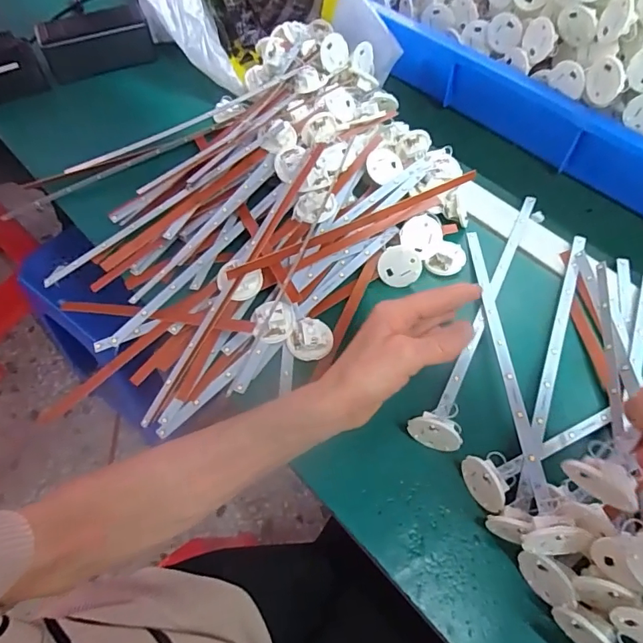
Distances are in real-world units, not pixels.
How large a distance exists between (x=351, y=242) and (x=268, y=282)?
0.283 feet

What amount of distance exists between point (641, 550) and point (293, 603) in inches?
13.43

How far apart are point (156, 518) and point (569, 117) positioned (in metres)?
0.510

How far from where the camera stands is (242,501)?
3.472 ft

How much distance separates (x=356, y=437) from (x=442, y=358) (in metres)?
0.096

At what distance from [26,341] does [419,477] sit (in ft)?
4.190

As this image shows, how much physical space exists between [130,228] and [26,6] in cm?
57.7

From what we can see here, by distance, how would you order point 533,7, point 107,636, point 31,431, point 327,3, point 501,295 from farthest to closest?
point 31,431 > point 327,3 > point 533,7 > point 501,295 > point 107,636

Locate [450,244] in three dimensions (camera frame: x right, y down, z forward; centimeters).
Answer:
(12.1, -7.2, 43.9)

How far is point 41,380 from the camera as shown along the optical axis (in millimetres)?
1222

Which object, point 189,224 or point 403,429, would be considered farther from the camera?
point 189,224

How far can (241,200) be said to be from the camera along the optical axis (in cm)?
44.8

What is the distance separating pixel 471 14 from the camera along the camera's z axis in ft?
1.806

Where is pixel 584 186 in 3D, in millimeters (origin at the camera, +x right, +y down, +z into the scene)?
(283, -146, 506)

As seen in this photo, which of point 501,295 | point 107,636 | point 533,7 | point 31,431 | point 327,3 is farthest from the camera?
point 31,431

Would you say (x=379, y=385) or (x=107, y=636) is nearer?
(x=379, y=385)

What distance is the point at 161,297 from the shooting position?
16.48 inches

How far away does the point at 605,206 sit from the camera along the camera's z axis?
496mm

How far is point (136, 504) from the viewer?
0.313 metres

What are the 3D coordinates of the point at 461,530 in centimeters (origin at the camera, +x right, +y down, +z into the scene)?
(9.8, 14.7, 33.0)

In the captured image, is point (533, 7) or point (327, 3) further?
point (327, 3)

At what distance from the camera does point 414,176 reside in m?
0.471

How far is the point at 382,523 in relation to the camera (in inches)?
13.21
